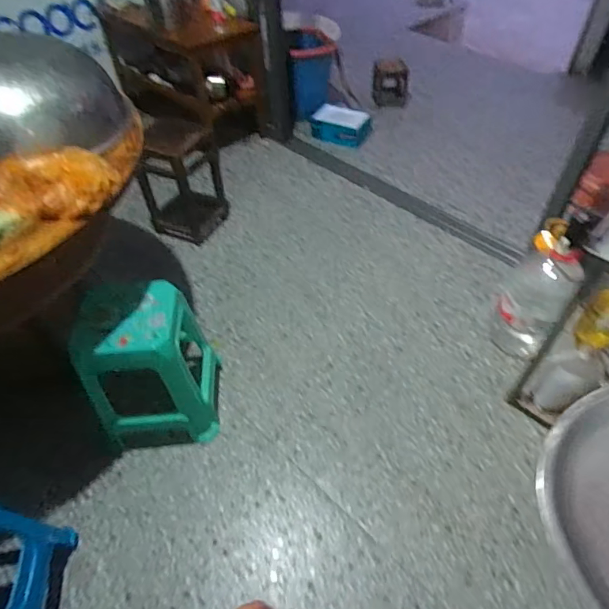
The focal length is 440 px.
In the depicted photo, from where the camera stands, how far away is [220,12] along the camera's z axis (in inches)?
86.93

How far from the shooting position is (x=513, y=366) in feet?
5.195

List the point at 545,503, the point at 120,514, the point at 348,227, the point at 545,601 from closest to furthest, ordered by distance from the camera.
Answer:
the point at 545,503 < the point at 545,601 < the point at 120,514 < the point at 348,227

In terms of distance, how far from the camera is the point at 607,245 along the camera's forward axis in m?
1.056

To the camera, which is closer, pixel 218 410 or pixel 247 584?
pixel 247 584

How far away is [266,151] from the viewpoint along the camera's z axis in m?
2.525

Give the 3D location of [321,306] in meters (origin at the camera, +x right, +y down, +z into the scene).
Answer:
(0.074, 0.019, 1.831)

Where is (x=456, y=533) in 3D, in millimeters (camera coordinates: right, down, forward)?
(452, 682, 1201)

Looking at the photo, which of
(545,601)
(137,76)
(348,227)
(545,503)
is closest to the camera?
(545,503)

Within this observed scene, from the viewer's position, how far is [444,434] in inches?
56.15

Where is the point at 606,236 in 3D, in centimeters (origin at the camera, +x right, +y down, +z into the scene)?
(74.2, -16.2, 107.2)

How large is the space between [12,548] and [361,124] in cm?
258.5

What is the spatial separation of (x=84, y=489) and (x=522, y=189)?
233.0cm

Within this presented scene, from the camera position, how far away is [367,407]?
1500 millimetres

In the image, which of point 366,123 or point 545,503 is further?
point 366,123

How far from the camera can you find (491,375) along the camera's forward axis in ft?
5.139

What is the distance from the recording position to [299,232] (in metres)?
2.158

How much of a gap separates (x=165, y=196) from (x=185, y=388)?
1.073 metres

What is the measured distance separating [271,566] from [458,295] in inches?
51.26

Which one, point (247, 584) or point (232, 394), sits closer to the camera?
point (247, 584)

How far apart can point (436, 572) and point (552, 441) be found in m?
0.977

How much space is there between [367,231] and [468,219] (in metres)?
0.549

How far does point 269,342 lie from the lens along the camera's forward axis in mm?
1683
